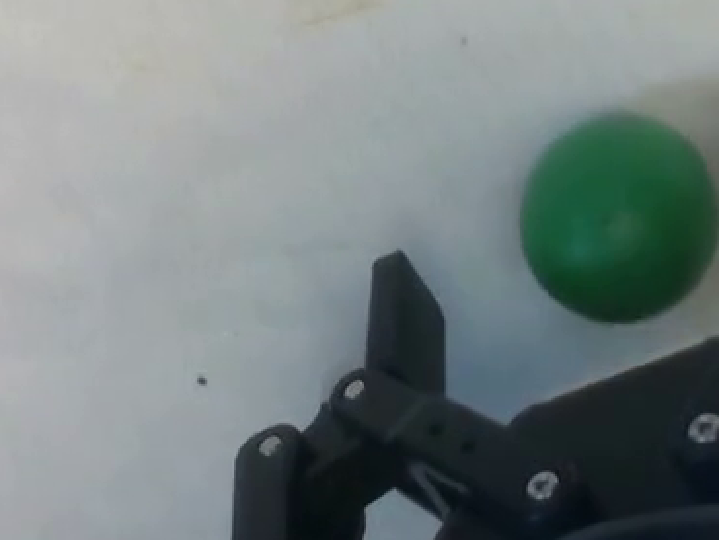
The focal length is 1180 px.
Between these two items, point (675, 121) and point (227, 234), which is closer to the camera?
point (675, 121)

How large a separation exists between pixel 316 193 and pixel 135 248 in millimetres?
54

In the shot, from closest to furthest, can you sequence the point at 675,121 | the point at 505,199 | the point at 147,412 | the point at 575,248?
the point at 575,248
the point at 675,121
the point at 505,199
the point at 147,412

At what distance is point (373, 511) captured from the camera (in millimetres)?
340

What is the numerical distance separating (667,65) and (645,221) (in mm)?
40

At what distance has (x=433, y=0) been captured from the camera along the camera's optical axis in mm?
256

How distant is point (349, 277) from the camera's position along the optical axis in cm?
29.9

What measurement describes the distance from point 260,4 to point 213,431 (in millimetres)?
127

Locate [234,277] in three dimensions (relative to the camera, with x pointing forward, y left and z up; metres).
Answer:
(0.309, 0.032, -0.002)

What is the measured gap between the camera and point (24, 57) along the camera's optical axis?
0.291 metres

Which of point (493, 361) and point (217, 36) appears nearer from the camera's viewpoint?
point (217, 36)

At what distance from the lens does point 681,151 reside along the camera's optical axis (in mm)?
234

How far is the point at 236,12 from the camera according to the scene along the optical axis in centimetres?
27.0

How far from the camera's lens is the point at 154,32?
27.8 centimetres

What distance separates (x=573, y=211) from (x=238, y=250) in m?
0.101

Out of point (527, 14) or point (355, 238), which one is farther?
point (355, 238)

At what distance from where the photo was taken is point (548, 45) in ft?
0.832

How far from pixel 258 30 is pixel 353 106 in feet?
0.087

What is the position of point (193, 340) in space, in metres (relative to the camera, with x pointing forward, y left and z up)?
(0.323, 0.044, -0.019)

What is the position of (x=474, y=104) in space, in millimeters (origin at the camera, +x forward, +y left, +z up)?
(265, -26, 37)

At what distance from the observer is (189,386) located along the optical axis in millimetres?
332

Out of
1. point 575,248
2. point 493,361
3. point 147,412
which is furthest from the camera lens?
point 147,412

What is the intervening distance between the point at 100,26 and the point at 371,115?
2.54 inches
